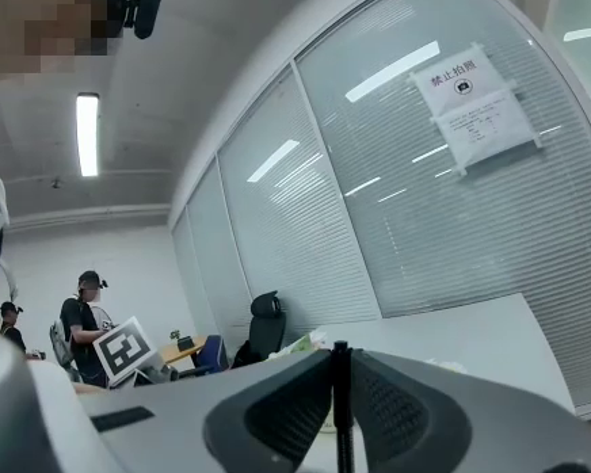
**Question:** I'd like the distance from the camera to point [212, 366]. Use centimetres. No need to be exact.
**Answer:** Roughly 132 cm from the viewpoint.

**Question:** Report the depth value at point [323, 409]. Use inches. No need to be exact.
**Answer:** Its depth is about 3 in.

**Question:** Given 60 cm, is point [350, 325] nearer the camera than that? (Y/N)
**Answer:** N

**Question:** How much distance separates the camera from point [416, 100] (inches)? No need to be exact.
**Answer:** Looks like 27 in.

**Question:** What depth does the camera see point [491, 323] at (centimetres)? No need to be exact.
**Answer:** Approximately 39 cm.

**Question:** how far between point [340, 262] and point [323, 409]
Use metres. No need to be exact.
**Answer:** roughly 0.95 m

